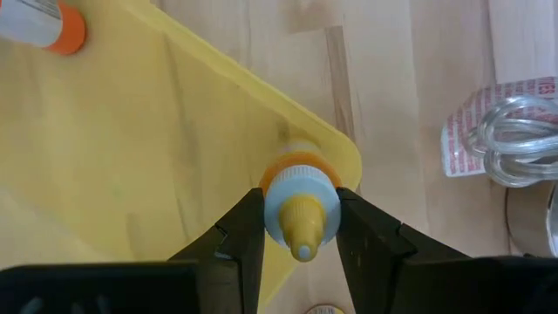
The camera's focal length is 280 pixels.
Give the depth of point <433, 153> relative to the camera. 7.6 inches
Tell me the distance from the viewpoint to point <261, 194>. 3.9 inches
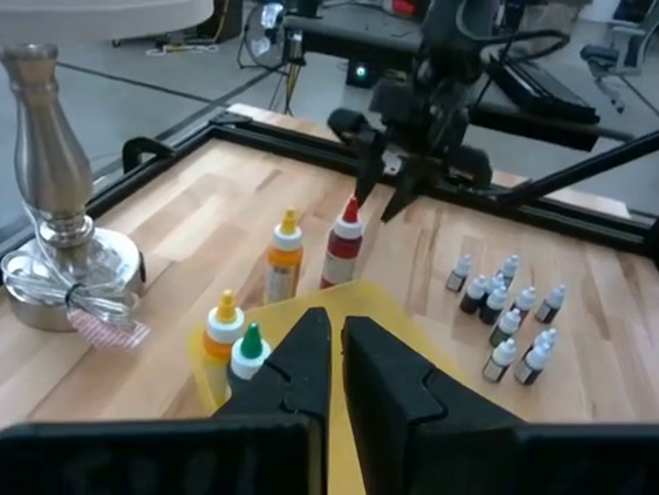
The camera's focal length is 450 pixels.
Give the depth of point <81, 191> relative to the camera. 14.8 inches
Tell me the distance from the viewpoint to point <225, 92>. 132.7 inches
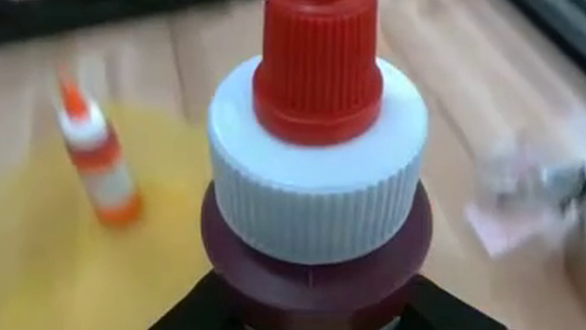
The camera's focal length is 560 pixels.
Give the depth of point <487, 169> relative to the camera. 13.9 inches
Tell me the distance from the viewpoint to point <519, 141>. 18.0 inches
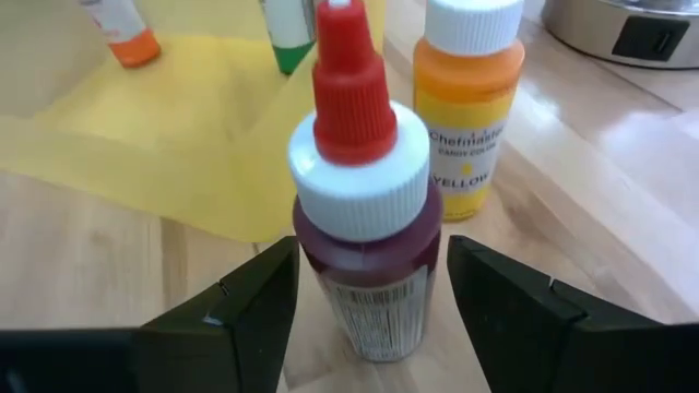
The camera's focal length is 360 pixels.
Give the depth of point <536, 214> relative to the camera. 6.3 inches
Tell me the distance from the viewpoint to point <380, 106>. 2.3 inches
